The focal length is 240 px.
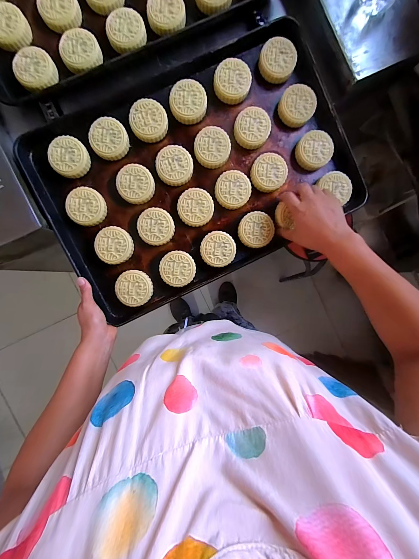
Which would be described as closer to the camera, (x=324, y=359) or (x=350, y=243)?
(x=350, y=243)

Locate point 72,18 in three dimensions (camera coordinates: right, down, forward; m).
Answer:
(-0.261, -0.496, 0.457)

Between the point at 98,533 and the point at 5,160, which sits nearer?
the point at 98,533

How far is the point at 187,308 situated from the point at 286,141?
94.8cm

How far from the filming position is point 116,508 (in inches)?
6.54

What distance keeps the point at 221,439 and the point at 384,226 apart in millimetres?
1435

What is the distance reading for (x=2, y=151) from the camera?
1.437 feet

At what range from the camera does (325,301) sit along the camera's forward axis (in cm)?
143.9

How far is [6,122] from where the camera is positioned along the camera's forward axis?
0.489 metres

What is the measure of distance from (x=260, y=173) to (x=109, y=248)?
336 millimetres

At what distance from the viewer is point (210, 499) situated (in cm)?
17.3

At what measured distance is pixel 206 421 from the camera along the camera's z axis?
227 millimetres

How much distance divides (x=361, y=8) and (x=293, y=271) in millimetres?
1125

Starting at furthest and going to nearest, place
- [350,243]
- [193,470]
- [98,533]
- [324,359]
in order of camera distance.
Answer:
[324,359]
[350,243]
[193,470]
[98,533]

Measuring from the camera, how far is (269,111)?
1.629 ft

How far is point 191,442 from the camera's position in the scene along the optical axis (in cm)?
20.8

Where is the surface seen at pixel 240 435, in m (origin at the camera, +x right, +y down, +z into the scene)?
(0.027, 0.137, 0.212)

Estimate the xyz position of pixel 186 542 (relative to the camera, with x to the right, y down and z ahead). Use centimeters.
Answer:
(-1.5, 16.7, 15.3)

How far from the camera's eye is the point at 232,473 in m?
0.190

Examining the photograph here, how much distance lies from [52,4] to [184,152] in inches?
14.03

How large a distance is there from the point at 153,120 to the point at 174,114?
4.7 centimetres

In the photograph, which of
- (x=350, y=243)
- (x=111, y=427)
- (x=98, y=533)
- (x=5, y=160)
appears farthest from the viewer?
(x=5, y=160)

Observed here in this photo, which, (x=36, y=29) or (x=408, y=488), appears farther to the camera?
(x=36, y=29)
